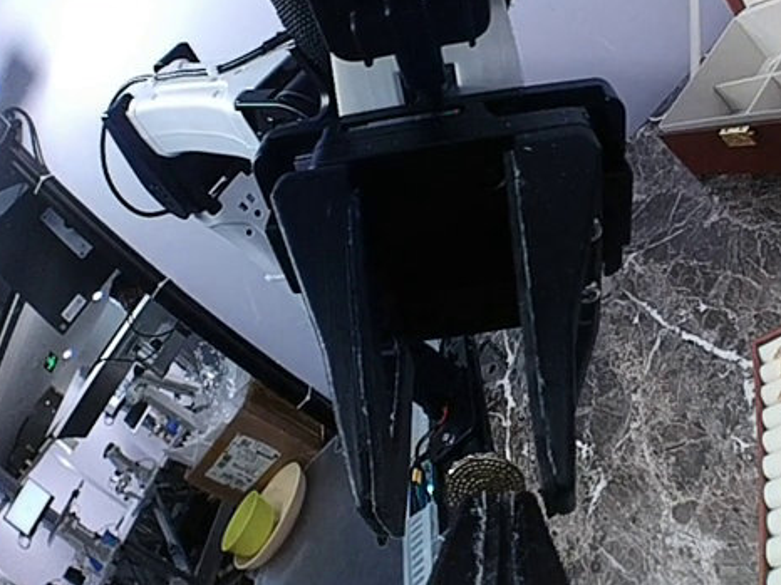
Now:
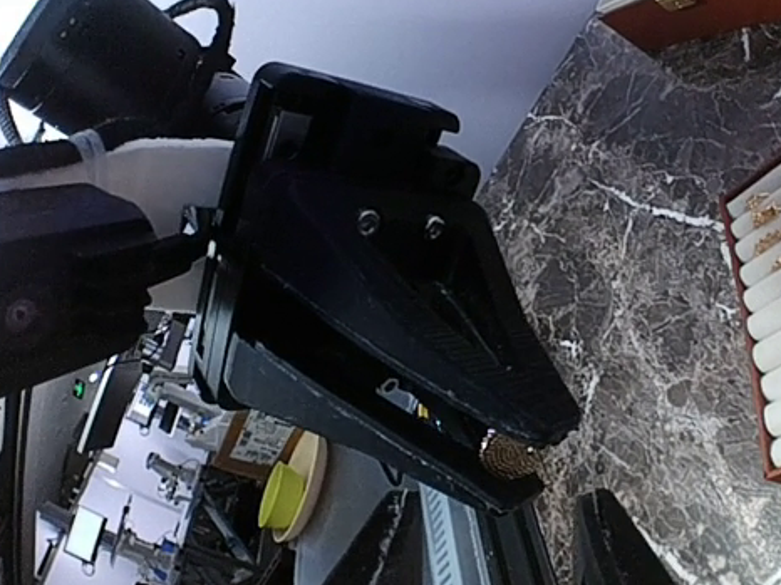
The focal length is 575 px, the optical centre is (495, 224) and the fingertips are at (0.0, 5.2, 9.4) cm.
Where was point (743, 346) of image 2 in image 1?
[752, 479]
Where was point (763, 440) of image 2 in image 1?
[761, 568]
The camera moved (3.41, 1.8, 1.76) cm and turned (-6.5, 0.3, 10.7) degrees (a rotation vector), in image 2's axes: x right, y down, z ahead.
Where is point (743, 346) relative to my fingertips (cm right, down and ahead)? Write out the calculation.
Match in image 1: (752, 479)
Lens distortion: too large to triangulate
Depth ≈ 26.4 cm
Right of the camera ≈ 12.4 cm
Down from the camera ≈ 6.1 cm
Offset = (right, down, depth) − fingertips = (12.4, 6.1, 26.4) − (0.0, 5.2, 9.4) = (12.4, 0.9, 17.0) cm
Would the fingertips close on that exact spot? no
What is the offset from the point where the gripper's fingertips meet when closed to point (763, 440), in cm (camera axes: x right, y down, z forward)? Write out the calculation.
Match in image 1: (761, 568)
Lens distortion: too large to triangulate
Depth ≈ 20.3 cm
Right of the camera ≈ 10.8 cm
Down from the camera ≈ 8.7 cm
Offset = (right, down, depth) − fingertips = (10.8, 8.7, 20.3) − (0.0, 5.2, 9.4) = (10.8, 3.5, 10.9) cm
Would the fingertips close on that exact spot? no
